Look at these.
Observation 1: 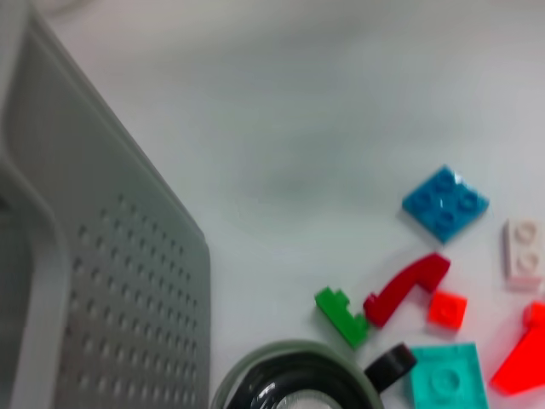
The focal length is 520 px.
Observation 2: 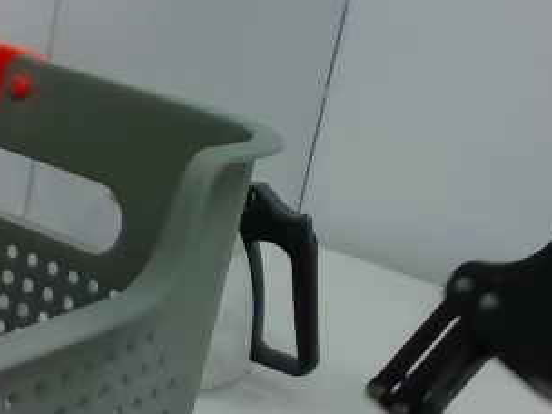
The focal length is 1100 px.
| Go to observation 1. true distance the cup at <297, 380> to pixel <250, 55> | 211 mm |
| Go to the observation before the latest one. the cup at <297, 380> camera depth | 250 mm |
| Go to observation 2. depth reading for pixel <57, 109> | 401 mm |
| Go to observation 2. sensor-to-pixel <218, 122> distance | 366 mm |
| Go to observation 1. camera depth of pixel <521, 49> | 310 mm |
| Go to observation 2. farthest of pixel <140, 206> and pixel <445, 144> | pixel <445, 144> |
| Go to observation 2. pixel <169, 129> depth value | 377 mm |
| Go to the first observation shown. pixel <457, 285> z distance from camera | 265 mm |
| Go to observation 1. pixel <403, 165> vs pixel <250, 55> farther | pixel <250, 55> |
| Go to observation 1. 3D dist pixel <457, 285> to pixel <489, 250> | 25 mm |
